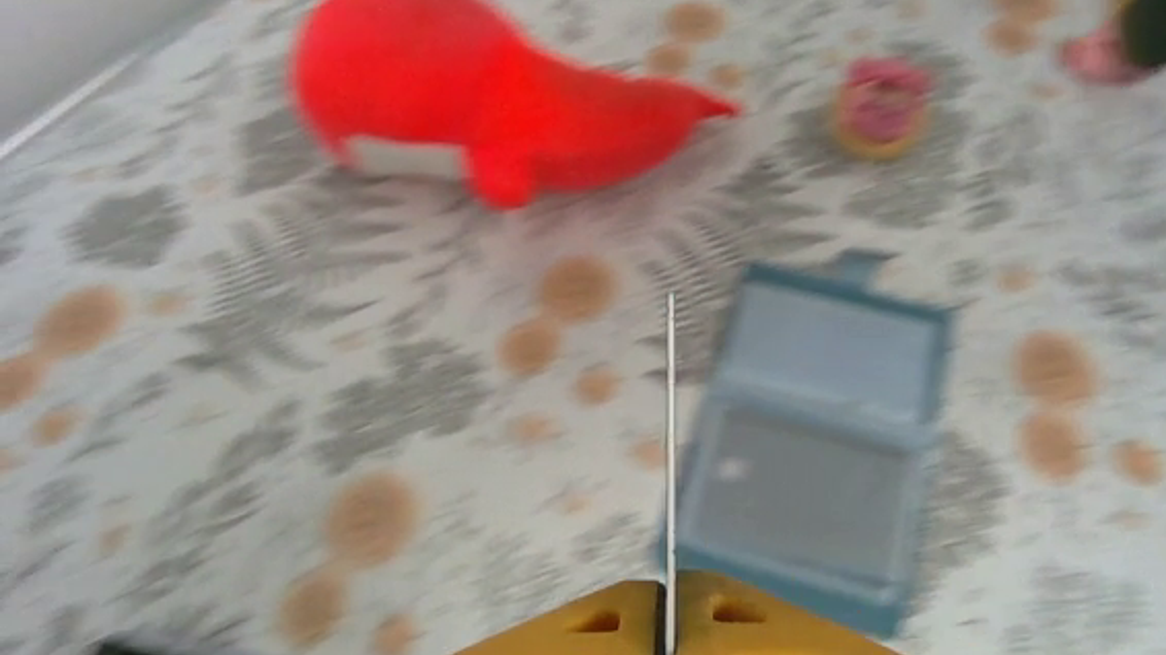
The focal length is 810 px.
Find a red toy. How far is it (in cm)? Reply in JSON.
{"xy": [415, 75], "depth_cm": 38.2}
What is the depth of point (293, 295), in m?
0.416
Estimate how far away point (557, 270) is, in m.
0.423
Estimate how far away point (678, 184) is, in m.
0.453
